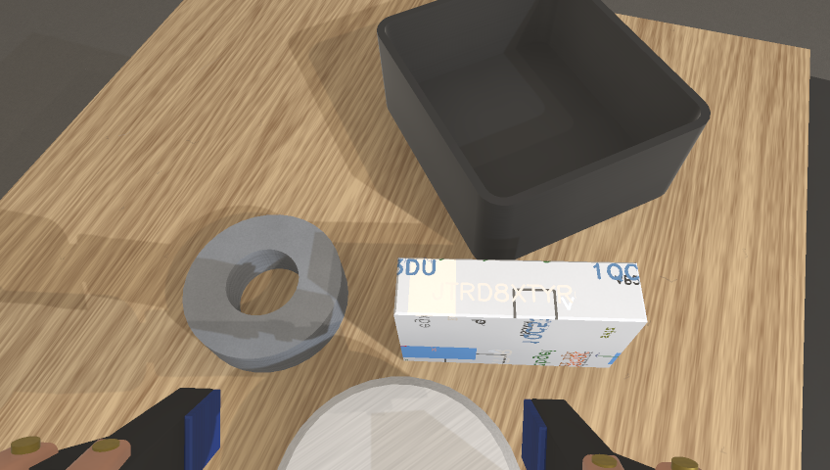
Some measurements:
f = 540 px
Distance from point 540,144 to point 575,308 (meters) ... 0.125
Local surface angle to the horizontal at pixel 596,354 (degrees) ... 90
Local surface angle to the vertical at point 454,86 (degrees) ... 90
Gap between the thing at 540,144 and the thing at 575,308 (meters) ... 0.025
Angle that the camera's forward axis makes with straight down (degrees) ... 31
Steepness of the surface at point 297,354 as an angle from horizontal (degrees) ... 90
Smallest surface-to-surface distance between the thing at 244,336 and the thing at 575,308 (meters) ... 0.028
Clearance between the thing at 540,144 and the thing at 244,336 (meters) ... 0.059
